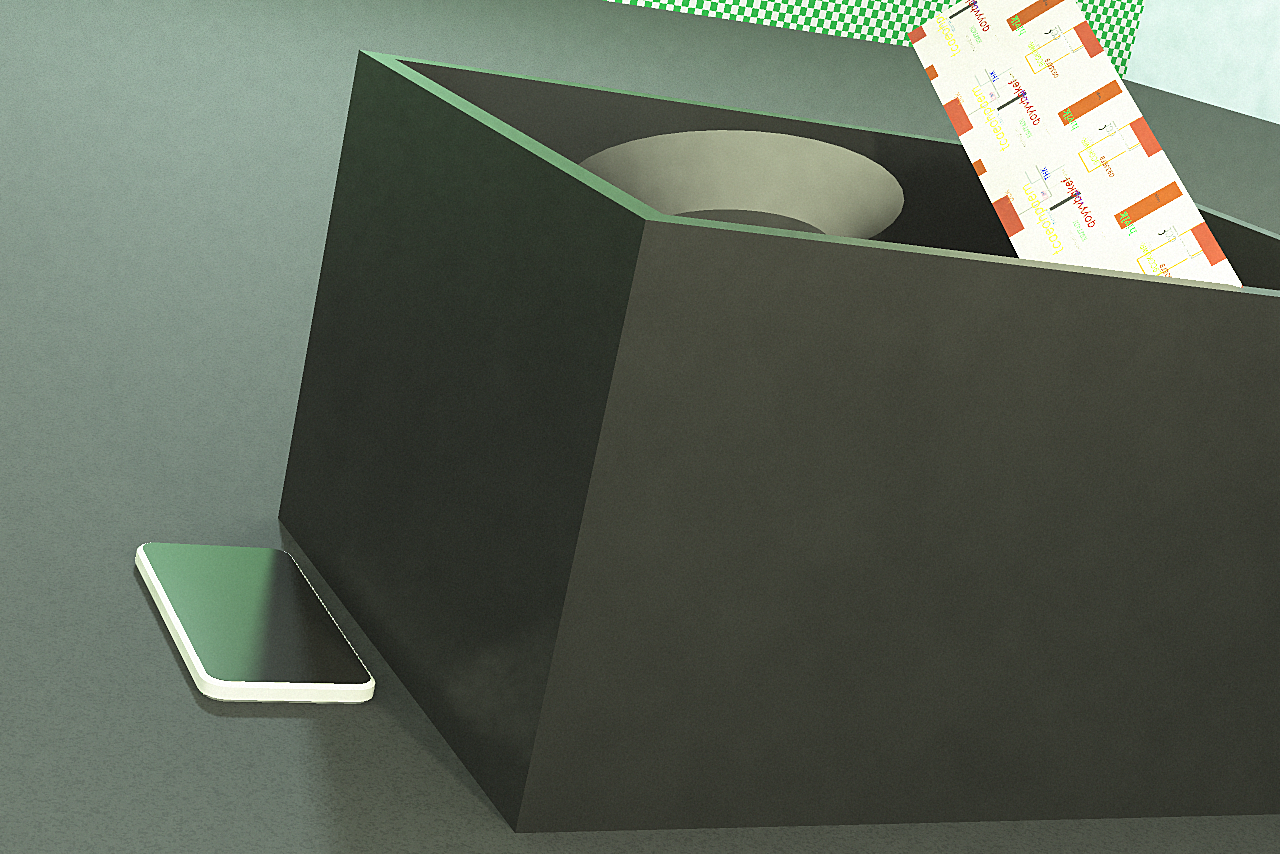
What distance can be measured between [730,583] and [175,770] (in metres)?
0.202

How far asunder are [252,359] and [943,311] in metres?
0.596

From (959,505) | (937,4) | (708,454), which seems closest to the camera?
(708,454)

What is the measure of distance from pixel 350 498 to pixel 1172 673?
0.347 m

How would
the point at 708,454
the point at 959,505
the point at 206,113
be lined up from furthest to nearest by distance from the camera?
the point at 206,113, the point at 959,505, the point at 708,454

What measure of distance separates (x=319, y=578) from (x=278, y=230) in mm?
696

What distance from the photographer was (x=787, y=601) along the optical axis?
2.515 ft

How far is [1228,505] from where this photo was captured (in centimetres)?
84.1

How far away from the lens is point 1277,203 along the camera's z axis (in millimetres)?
3178

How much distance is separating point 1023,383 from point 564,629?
0.190 m

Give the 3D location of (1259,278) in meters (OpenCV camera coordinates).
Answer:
(0.284, -0.068, 0.992)

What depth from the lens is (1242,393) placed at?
2.706ft

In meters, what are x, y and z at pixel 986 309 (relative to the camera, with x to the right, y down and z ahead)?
(0.122, -0.041, 0.761)

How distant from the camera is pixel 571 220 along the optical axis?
0.741 m

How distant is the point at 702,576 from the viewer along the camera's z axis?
0.748 metres

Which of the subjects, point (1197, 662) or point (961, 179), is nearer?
point (1197, 662)

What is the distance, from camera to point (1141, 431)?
0.810 meters

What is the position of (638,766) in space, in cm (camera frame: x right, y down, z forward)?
(-0.1, 12.0, 76.3)

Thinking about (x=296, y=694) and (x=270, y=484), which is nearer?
(x=296, y=694)

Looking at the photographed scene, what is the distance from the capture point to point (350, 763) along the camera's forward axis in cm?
77.5

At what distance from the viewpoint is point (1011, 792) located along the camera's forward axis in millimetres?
843

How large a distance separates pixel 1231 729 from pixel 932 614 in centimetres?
16.9
